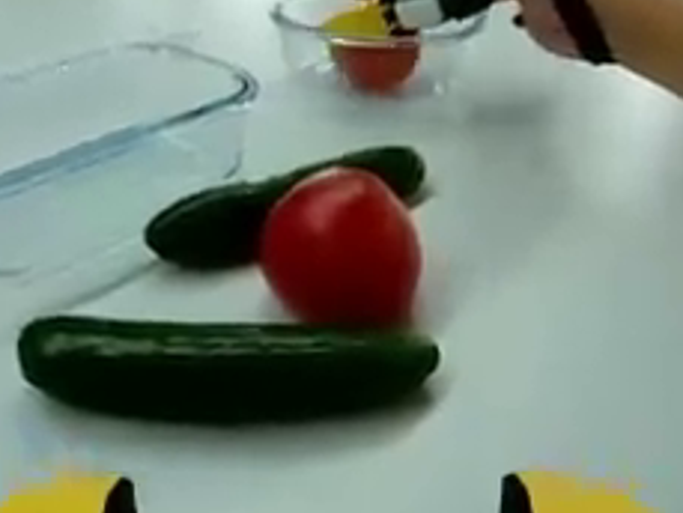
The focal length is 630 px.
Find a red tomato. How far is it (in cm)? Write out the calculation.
Position in the image: (341, 246)
Edges: (260, 249), (419, 249)
Size in the image = 419 - 260 = 159 px
Physical size ~ 6.3 cm
Depth = focal length * physical size / size in the image = 630 * 6.3 / 159 = 25.0 cm
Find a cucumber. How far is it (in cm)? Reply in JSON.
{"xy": [228, 368], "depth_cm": 21.0}
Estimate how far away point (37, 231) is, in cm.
28.9
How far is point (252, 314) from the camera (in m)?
0.272
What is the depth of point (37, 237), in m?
0.292
